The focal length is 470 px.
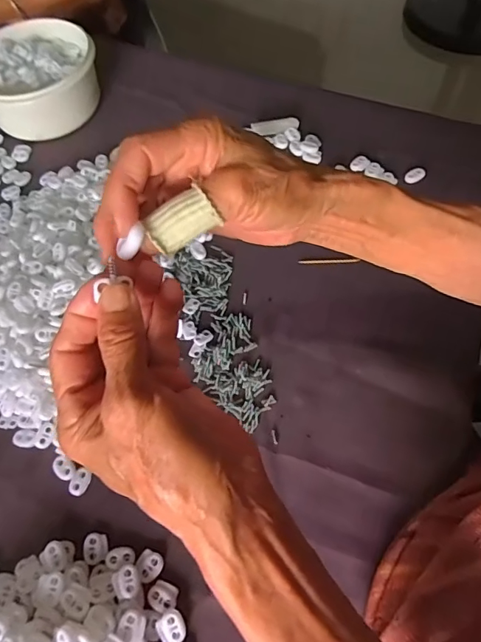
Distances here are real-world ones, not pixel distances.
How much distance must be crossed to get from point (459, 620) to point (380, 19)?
7.475 ft

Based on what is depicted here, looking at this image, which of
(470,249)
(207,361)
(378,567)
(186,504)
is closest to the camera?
(186,504)

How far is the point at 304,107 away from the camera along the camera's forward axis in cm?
59.3

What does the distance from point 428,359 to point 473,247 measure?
16.1 cm

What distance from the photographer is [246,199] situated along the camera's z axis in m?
0.226

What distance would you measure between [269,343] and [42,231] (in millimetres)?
268

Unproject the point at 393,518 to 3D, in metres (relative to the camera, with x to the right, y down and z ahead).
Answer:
(0.118, 0.153, 0.382)

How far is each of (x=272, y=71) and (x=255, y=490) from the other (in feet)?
7.665

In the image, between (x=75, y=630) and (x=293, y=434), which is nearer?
(x=75, y=630)

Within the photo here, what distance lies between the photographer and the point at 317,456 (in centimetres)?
40.9

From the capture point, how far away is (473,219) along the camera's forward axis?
304mm

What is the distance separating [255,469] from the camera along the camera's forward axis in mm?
215

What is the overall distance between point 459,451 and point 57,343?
0.339m

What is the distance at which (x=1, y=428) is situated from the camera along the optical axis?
1.386 ft

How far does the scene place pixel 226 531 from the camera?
0.636 ft

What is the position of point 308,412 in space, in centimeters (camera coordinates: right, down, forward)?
(5.9, 8.0, 42.6)

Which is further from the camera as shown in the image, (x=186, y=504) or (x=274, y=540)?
(x=274, y=540)

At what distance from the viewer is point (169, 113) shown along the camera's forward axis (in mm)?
627

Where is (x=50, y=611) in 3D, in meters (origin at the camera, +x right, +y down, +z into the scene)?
(-0.139, 0.211, 0.348)

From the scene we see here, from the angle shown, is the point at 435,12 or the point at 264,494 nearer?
the point at 264,494

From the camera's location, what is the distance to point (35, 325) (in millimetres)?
445

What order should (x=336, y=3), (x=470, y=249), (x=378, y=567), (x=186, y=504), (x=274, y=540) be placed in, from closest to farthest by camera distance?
(x=186, y=504) < (x=274, y=540) < (x=470, y=249) < (x=378, y=567) < (x=336, y=3)

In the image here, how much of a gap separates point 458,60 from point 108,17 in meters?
1.043
